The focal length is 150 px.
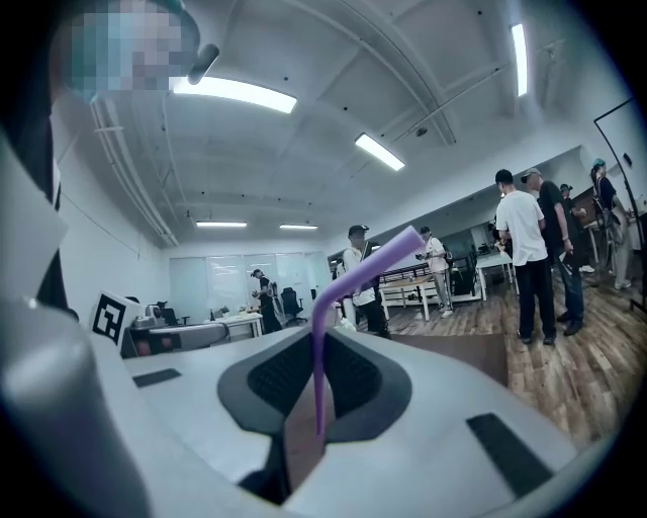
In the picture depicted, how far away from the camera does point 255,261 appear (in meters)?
4.52

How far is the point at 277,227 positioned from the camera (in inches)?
204.87

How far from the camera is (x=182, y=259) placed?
336.9 centimetres

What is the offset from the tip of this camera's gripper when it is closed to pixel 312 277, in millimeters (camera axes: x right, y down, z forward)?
(-396, 708, 5276)

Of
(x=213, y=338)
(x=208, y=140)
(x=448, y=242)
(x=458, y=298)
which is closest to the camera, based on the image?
(x=213, y=338)

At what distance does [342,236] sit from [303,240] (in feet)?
4.69

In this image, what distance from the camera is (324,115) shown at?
6.599 ft

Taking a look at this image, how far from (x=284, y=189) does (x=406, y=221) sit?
3335 mm

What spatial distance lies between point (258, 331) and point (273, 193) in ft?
11.38

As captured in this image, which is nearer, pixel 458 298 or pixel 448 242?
pixel 458 298

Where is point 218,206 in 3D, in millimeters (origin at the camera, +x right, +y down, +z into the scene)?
(-2883, -1356, 3589)

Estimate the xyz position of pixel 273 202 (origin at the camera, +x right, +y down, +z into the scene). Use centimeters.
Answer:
(-151.5, -160.0, 429.6)

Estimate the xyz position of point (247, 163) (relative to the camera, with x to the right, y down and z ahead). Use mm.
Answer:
(-1609, -1944, 2703)

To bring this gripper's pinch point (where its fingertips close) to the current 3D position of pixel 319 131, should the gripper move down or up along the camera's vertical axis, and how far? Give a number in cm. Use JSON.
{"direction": "up", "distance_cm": 233.2}

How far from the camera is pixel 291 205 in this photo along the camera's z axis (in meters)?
4.60

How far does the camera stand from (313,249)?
18.853ft

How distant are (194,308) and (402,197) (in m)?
6.23

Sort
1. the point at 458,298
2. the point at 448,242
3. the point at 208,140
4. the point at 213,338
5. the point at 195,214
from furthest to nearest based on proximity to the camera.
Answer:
the point at 448,242, the point at 195,214, the point at 458,298, the point at 208,140, the point at 213,338

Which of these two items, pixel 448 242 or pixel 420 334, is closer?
pixel 420 334

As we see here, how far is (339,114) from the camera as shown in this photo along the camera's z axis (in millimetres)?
2015

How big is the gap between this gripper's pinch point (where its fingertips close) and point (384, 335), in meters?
0.76

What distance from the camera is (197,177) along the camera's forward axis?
8.388 ft

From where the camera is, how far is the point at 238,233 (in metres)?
4.43

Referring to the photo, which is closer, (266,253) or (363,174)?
(363,174)

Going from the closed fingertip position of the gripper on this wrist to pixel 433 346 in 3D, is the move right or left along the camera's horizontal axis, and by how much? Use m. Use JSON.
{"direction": "right", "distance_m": 0.456}

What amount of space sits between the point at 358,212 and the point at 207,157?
4271mm

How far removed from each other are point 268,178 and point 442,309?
474.8cm
